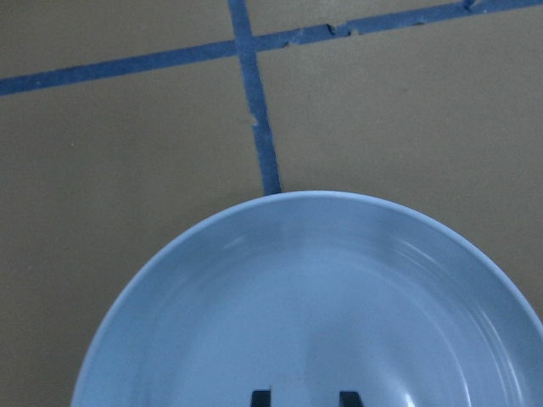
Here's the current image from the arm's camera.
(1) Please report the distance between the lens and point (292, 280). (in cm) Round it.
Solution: approx. 19 centimetres
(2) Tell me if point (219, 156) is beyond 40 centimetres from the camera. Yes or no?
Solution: no
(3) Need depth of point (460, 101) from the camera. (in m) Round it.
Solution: approx. 0.21 metres
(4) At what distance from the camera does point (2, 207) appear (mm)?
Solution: approx. 198 millimetres
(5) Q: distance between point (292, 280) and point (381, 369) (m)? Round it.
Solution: approx. 0.06 metres
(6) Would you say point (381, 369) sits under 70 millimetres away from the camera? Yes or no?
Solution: no
